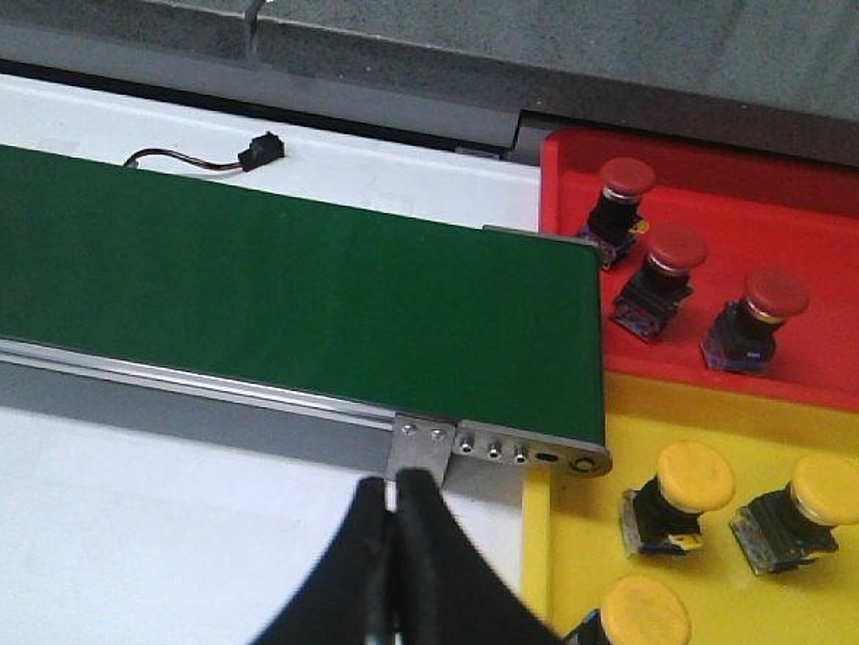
- Would the test x > width / 2 evaluate to true for the yellow tray near 776,635?
- yes
- When a scanner sweeps this picture from top to bottom, does it reach the red button near 627,175 later than the yellow button near 643,616?
- no
